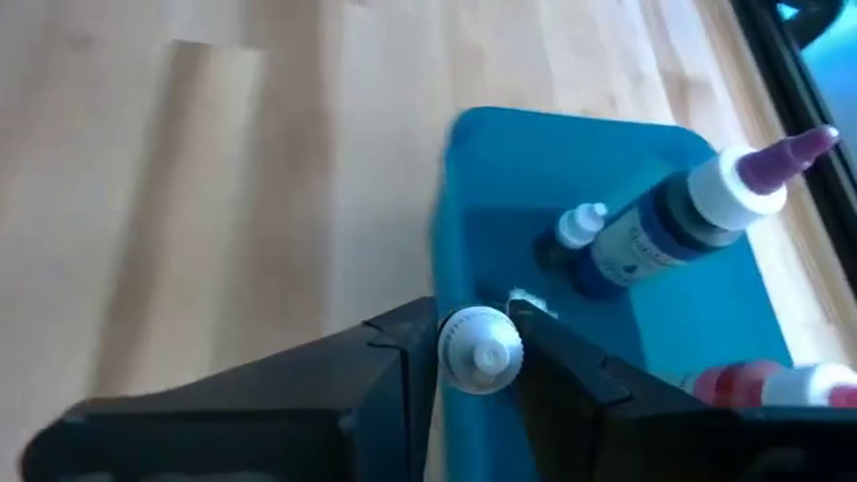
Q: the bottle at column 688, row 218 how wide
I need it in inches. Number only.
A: 1.2
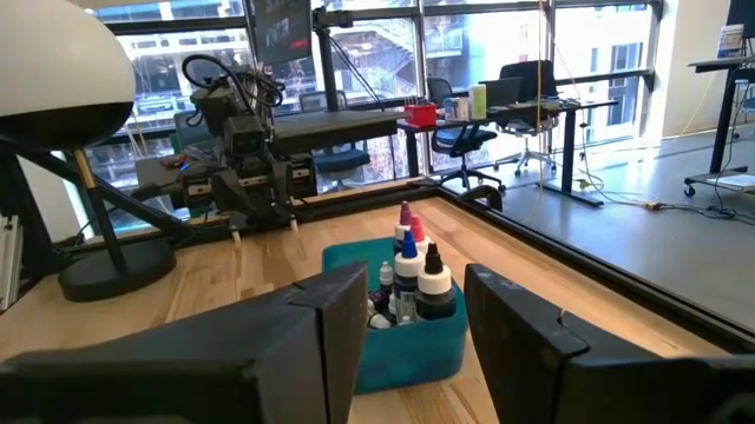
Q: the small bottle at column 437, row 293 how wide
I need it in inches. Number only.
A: 1.0
